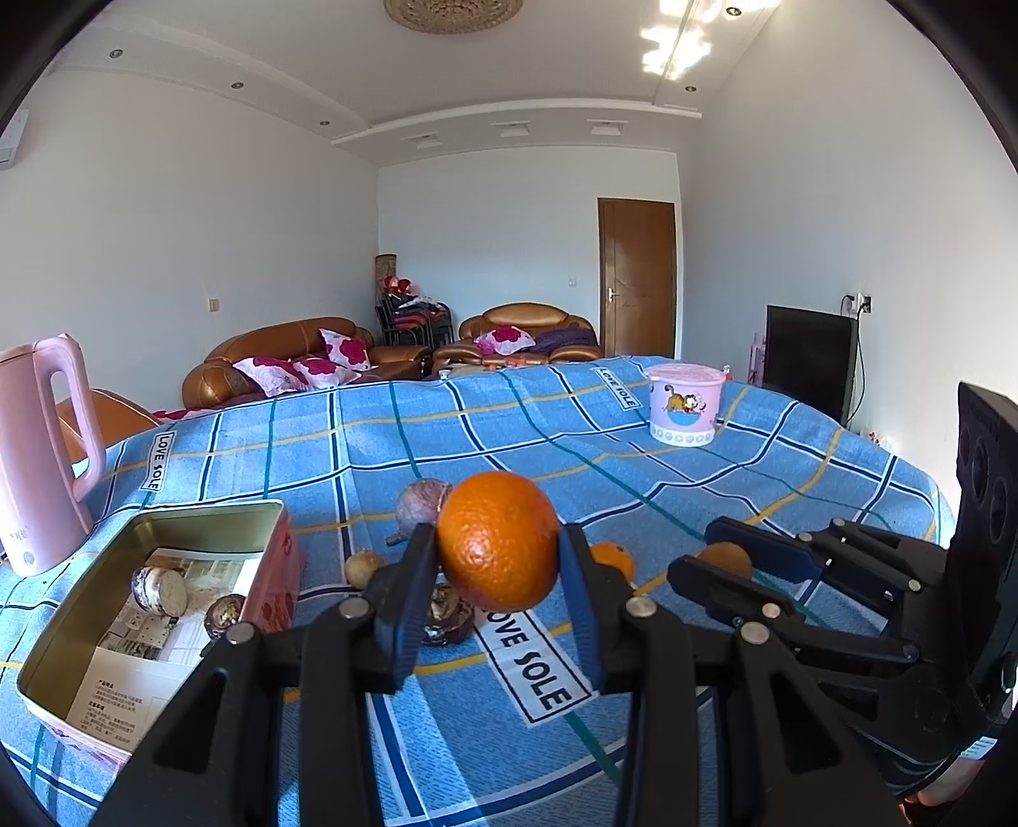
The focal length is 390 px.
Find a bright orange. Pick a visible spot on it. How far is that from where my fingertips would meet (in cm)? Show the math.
Where the fingertips would meet: pixel (497, 536), depth ≈ 13.1 cm
Bright orange: pixel (498, 541), depth ≈ 10.6 cm
Forward = object depth − fingertip depth = 10.6 − 13.1 = -2.5 cm
Right of the fingertips ≈ 0.0 cm
Down from the fingertips ≈ -0.5 cm
Total distance = √(forward² + right² + down²) = √((-2.5)² + 0.0² + (-0.5)²) = 2.5 cm
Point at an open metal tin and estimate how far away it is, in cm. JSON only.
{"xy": [210, 528], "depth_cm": 22.7}
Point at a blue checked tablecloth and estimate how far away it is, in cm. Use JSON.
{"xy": [446, 446], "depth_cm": 41.6}
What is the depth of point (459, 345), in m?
3.559
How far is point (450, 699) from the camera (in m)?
0.146
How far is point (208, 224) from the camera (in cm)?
185.5
